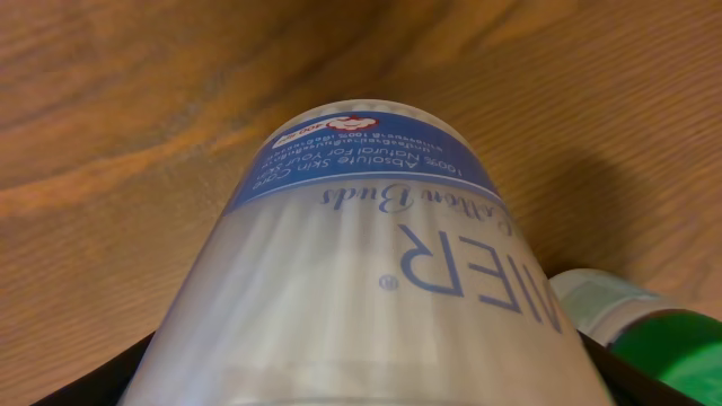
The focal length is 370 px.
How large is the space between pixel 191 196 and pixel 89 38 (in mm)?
92

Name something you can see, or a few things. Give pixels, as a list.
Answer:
- cotton bud tub [372, 259]

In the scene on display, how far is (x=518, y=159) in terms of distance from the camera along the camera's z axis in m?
0.20

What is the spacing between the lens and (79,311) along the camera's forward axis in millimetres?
195

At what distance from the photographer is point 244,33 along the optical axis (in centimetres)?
18.5

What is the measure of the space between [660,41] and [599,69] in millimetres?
36

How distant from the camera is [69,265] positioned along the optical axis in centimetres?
19.2

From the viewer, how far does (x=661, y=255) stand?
210 mm

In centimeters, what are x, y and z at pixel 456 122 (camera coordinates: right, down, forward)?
(5.3, -4.2, 19.5)

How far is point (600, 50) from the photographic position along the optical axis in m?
0.20

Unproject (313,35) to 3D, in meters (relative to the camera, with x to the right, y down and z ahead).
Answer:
(-0.023, -0.085, 0.186)

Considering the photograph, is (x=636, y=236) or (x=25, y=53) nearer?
(x=25, y=53)

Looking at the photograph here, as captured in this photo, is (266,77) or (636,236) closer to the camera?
(266,77)

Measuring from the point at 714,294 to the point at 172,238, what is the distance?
31.2cm

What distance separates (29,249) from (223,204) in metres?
0.10

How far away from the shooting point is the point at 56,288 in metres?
0.19

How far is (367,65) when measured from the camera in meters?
0.19
